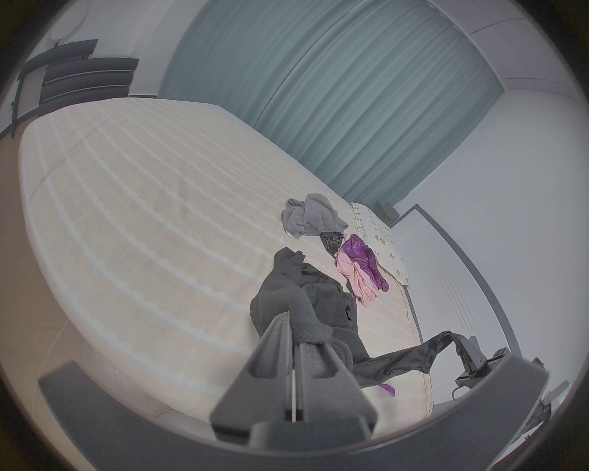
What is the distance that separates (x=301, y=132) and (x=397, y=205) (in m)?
1.260

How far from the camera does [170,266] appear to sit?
0.237 meters

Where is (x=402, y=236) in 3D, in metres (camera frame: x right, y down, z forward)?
(0.904, 0.013, 1.171)

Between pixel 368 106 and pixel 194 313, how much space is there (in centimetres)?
178.7

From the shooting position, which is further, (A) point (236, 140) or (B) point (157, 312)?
(A) point (236, 140)

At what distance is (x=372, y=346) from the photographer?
0.407 m

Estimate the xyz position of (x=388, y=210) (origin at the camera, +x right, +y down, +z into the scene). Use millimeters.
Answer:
(988, -259, 1505)

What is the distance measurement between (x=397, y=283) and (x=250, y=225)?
3.119 feet

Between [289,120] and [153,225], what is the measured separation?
155.8 cm

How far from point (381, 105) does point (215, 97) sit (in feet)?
5.536

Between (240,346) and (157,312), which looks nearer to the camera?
(157,312)

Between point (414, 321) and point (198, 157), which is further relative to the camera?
point (414, 321)

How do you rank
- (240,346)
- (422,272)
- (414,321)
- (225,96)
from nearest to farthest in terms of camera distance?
(240,346) → (414,321) → (422,272) → (225,96)

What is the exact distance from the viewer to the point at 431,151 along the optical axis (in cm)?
117.6

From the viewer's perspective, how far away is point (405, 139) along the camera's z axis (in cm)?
119.3

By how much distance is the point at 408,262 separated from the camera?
98.0 centimetres

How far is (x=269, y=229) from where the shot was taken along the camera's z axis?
18.79 inches

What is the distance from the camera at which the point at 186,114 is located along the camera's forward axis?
2.085ft

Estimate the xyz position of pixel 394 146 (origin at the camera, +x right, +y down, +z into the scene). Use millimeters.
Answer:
(979, -862, 1265)

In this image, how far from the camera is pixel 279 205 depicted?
0.598m

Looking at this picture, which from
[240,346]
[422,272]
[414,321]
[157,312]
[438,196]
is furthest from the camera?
[438,196]

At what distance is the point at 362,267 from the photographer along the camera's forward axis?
1.788 ft

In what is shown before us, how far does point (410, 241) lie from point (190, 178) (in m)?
1.392
